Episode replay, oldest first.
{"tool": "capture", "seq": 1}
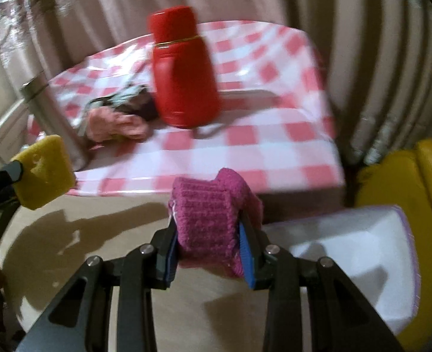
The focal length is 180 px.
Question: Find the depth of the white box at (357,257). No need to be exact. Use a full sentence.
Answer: The distance from the camera to the white box at (357,257) comes out to 0.28 m.

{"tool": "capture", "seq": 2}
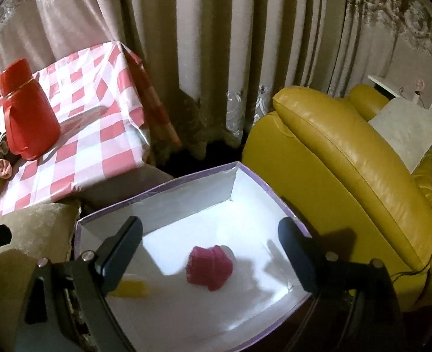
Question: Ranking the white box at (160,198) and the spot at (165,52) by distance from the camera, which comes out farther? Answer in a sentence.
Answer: Between the white box at (160,198) and the spot at (165,52), the greater distance from the camera belongs to the spot at (165,52).

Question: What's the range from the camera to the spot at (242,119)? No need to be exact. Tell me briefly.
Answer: The spot at (242,119) is at a depth of 0.96 m.

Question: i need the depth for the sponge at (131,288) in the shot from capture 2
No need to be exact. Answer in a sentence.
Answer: The distance from the camera to the sponge at (131,288) in the shot from capture 2 is 0.22 m.

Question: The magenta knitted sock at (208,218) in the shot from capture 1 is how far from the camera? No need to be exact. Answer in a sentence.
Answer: The camera sees the magenta knitted sock at (208,218) in the shot from capture 1 at a depth of 0.10 m.

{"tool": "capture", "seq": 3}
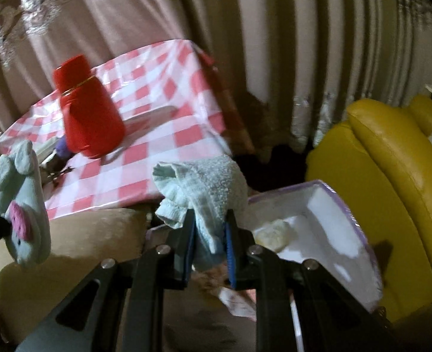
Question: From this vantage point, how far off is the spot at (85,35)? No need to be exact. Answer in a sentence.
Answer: Looking through the camera, the spot at (85,35) is about 0.43 m away.

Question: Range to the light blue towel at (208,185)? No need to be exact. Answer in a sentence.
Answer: The light blue towel at (208,185) lies at roughly 0.12 m from the camera.

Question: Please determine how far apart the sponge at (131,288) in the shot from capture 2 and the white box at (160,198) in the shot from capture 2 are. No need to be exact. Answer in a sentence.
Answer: Going straight from the sponge at (131,288) in the shot from capture 2 to the white box at (160,198) in the shot from capture 2 covers 0.16 m.

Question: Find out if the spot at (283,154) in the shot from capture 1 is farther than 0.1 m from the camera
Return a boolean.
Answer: true

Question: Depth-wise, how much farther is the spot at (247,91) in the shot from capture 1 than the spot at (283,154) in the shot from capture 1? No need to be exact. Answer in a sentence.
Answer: Compared with the spot at (283,154) in the shot from capture 1, the spot at (247,91) in the shot from capture 1 is farther from the lens by 0.14 m.

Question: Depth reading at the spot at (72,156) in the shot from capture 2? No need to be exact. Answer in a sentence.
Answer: The range from the camera to the spot at (72,156) in the shot from capture 2 is 0.28 m.

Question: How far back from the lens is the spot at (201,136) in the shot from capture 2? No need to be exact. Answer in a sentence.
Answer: The distance from the camera to the spot at (201,136) in the shot from capture 2 is 0.90 m.

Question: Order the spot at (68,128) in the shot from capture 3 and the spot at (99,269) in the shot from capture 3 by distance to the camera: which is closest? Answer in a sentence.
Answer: Of the spot at (68,128) in the shot from capture 3 and the spot at (99,269) in the shot from capture 3, nearest the camera position is the spot at (99,269) in the shot from capture 3.

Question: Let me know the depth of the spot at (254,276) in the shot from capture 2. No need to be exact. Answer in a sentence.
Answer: From the lens, the spot at (254,276) in the shot from capture 2 is about 0.29 m away.

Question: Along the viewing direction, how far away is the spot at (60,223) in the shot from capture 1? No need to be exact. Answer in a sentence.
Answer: From the lens, the spot at (60,223) in the shot from capture 1 is about 0.24 m away.

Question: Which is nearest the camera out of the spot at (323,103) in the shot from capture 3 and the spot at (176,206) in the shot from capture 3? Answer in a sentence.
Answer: Looking at the spot at (323,103) in the shot from capture 3 and the spot at (176,206) in the shot from capture 3, the camera sits closer to the spot at (176,206) in the shot from capture 3.

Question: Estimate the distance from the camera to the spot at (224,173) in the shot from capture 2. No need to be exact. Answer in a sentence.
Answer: The spot at (224,173) in the shot from capture 2 has a depth from the camera of 0.33 m.

